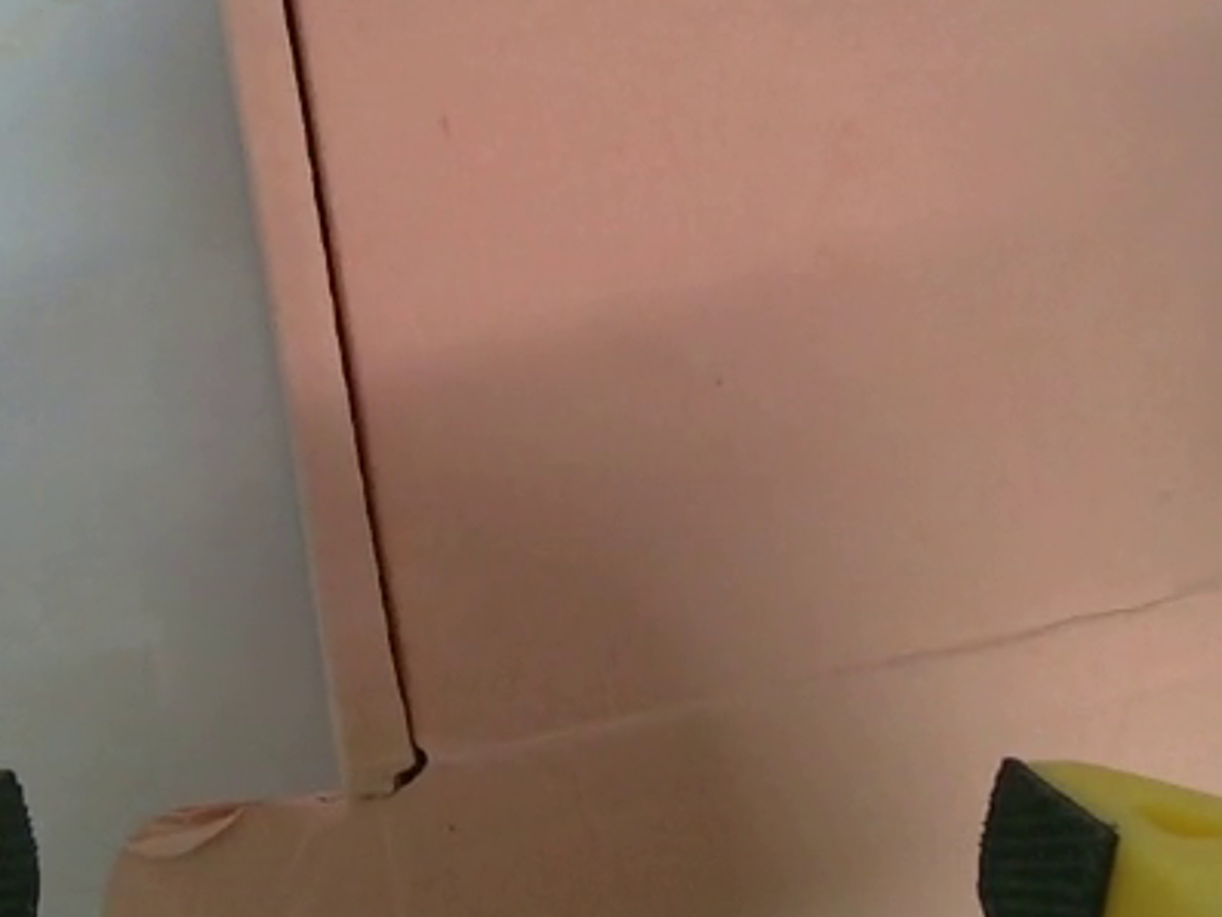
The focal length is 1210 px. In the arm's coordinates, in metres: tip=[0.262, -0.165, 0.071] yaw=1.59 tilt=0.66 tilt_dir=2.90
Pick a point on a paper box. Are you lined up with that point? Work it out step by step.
Paper box: at (866, 164)
Spot straight below the gripper: (477, 799)
Error right in the picture ~ 0.038 m
Error up in the picture ~ 0.059 m
Picture right, in the arm's axes = (cos(yaw), sin(yaw)) = (cos(1.59), sin(1.59)) = (-0.019, 1.000)
Picture up, in the arm's axes = (-sin(yaw), cos(yaw)) = (-1.000, -0.019)
Move = error right * picture right + error up * picture up = 0.038 * (-0.019, 1.000) + 0.059 * (-1.000, -0.019) = (-0.060, 0.037) m
Target = tip + move = (0.262, -0.165) + (-0.060, 0.037) = (0.202, -0.128) m
Distance to move = sqrt((-0.060)**2 + 0.037**2) = 0.070 m
Lined up (within 0.02 m)? 0.070 >= 0.02, so no
